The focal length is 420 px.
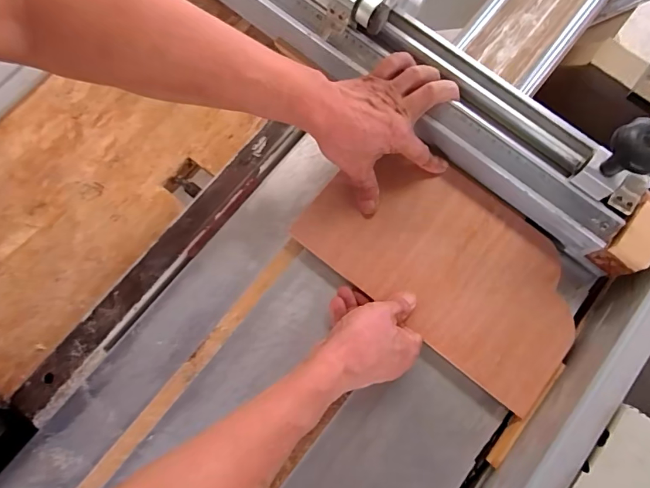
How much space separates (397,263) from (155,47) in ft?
0.97

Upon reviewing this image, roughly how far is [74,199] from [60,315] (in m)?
0.14

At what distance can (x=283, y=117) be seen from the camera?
0.38 metres

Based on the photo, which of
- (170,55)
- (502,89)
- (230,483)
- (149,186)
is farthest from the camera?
(149,186)

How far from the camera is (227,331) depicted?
0.48 meters

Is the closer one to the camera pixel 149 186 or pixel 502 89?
pixel 502 89

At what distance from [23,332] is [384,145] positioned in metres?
0.45

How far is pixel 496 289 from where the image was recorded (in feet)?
1.45

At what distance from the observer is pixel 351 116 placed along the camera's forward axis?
0.40 metres

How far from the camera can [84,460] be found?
46.2 cm

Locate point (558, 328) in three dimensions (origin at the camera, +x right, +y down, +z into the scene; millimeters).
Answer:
(245, 88, 420)

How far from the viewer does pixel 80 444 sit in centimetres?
46.5

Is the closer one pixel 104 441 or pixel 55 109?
pixel 104 441

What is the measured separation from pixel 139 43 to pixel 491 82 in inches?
13.52

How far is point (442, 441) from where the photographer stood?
0.43m

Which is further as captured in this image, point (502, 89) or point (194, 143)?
point (194, 143)

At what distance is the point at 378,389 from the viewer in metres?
0.46

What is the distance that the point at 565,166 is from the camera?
0.42m

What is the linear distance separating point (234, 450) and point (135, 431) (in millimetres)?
207

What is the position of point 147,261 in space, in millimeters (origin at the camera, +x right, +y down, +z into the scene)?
(-202, 21, 504)

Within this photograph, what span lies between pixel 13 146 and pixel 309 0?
1.316 feet

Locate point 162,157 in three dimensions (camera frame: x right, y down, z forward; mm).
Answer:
(-199, -107, 540)

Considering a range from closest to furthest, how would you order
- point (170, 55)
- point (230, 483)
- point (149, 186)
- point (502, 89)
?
point (230, 483)
point (170, 55)
point (502, 89)
point (149, 186)
